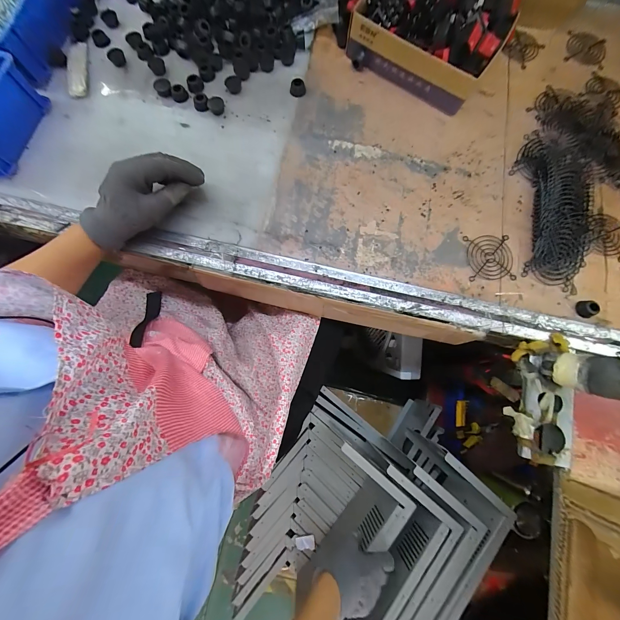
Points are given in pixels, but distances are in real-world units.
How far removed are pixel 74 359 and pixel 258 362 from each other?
0.26 meters

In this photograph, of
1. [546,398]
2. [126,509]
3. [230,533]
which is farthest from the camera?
[230,533]

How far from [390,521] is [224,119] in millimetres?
701

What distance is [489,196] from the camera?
1.359 ft

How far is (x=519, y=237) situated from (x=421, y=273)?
0.525ft

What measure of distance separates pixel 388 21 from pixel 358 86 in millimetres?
87

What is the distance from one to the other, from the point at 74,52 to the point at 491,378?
885 mm

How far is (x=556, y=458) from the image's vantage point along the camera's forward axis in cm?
33.9

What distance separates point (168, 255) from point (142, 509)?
301 millimetres

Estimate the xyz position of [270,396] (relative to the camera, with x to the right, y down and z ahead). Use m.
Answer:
(-0.059, 0.131, 0.410)

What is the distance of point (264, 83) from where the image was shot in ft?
1.45

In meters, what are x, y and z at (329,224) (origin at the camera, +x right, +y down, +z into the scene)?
(0.028, -0.124, 0.395)

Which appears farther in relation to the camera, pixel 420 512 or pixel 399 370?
pixel 399 370

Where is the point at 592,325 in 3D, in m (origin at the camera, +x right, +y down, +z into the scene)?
(0.387, 0.021, 0.371)

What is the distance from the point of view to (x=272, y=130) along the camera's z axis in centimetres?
41.9

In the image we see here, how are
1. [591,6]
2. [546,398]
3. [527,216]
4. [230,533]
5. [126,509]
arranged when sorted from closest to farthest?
[126,509], [546,398], [527,216], [591,6], [230,533]

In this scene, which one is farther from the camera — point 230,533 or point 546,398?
point 230,533

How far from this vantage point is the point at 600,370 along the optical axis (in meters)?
0.30

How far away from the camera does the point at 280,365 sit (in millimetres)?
390

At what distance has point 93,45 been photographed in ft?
1.38

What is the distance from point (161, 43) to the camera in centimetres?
42.5

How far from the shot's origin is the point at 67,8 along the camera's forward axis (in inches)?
16.19

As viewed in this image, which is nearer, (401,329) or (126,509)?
(126,509)
